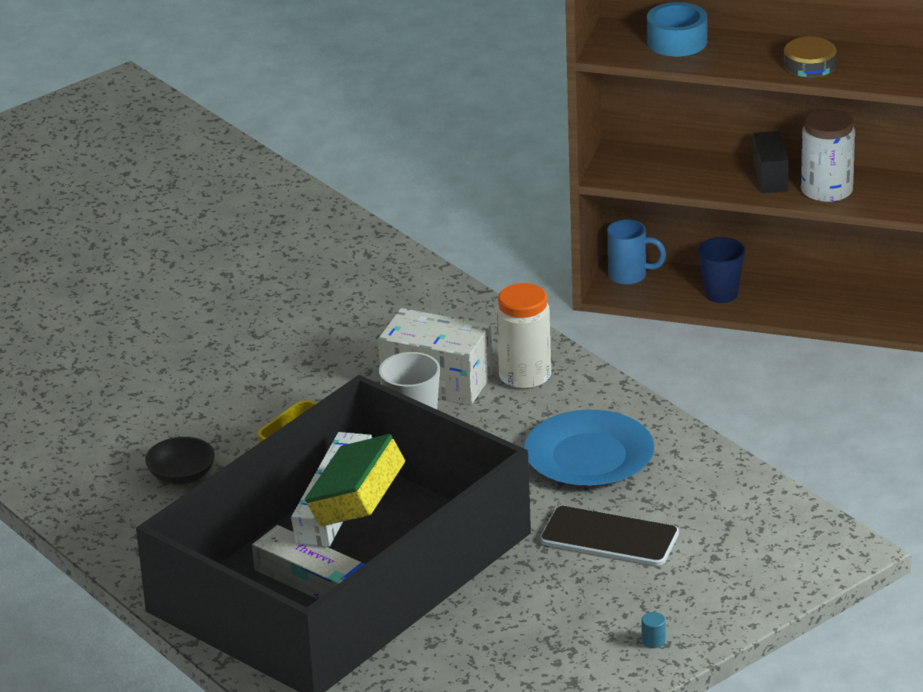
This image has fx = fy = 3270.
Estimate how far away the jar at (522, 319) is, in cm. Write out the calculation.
True size ≈ 13.2 cm
Opposite edges: (521, 283), (525, 388)
Size in the image = √((525 - 521)² + (388 - 283)²) = 105 px
Distance = focal length · true size / size in the image = 3270 · 13.2 / 105 = 411.1 cm
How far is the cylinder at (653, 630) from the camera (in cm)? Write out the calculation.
True size ≈ 3.9 cm
Opposite edges: (653, 612), (653, 647)
Size in the image = 647 - 612 = 35 px
Distance = focal length · true size / size in the image = 3270 · 3.9 / 35 = 364.4 cm
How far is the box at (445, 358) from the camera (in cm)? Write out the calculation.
True size ≈ 14.5 cm
Opposite edges: (379, 345), (491, 367)
Size in the image = √((491 - 379)² + (367 - 345)²) = 114 px
Distance = focal length · true size / size in the image = 3270 · 14.5 / 114 = 415.9 cm
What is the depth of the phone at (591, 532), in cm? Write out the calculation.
True size ≈ 15.2 cm
Opposite edges: (547, 524), (672, 547)
Size in the image = √((672 - 547)² + (547 - 524)²) = 127 px
Distance = focal length · true size / size in the image = 3270 · 15.2 / 127 = 391.4 cm
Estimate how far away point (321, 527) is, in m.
3.744
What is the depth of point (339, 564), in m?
3.734
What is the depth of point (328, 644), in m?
3.585
